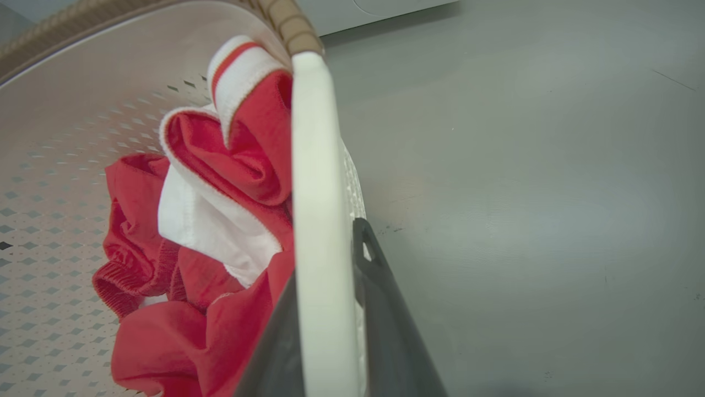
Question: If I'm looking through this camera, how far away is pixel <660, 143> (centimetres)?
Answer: 20.5 cm

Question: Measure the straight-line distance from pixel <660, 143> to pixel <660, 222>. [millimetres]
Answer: 65 mm

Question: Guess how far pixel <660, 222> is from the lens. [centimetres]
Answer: 19.5 cm

